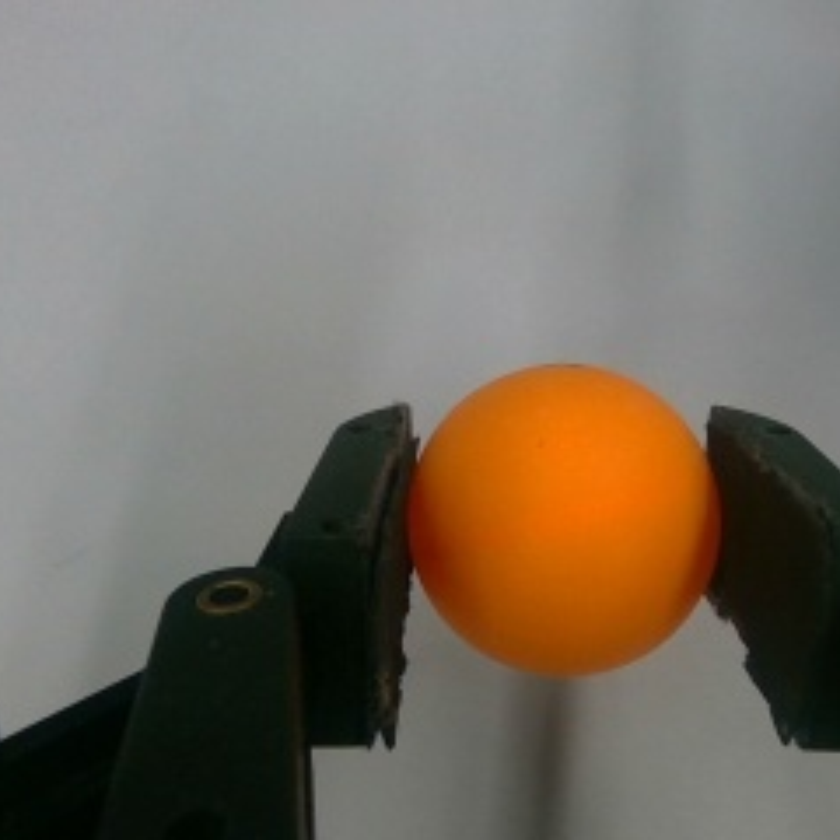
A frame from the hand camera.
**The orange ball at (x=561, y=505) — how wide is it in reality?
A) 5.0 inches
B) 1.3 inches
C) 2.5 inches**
B

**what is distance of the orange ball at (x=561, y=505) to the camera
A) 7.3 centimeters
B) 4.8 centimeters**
A

